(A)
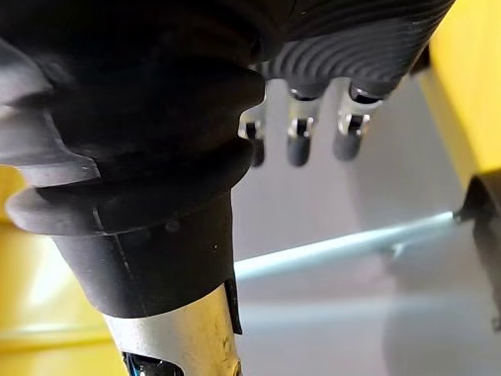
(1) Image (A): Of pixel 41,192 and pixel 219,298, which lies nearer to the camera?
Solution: pixel 41,192
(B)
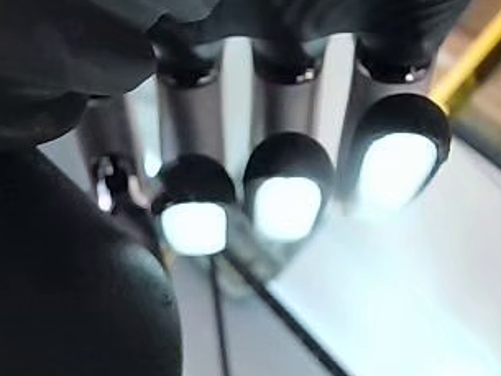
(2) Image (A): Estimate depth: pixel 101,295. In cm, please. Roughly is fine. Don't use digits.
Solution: seven centimetres
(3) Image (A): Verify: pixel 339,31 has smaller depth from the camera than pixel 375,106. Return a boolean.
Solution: true
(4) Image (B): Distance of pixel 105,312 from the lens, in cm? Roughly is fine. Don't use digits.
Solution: seven centimetres
